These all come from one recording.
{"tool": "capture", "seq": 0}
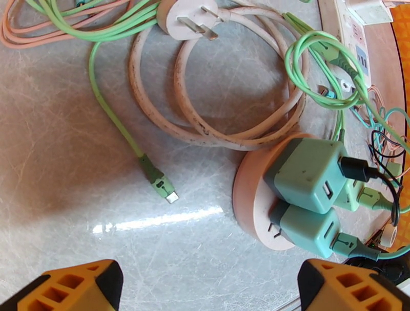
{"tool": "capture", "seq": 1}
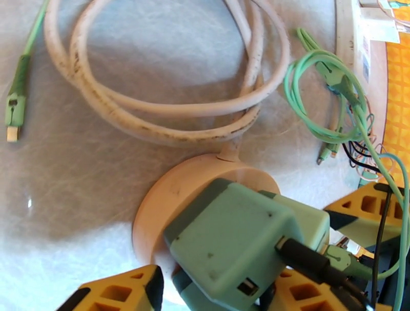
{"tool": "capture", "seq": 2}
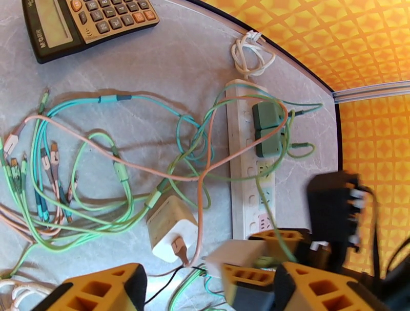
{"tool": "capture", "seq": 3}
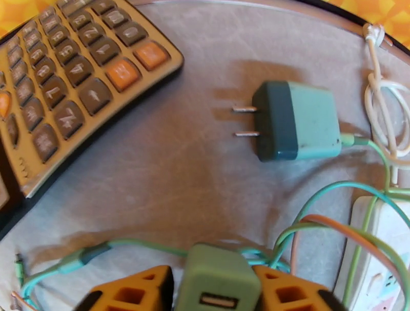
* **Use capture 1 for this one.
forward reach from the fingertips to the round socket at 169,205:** 2.0 centimeters
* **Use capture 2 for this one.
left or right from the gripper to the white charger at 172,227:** left
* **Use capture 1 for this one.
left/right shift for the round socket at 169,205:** left 2.0 centimeters
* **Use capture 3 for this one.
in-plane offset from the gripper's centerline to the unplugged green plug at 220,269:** right 0.2 centimeters; up 2.5 centimeters
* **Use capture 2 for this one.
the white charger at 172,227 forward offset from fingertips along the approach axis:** 9.5 centimeters
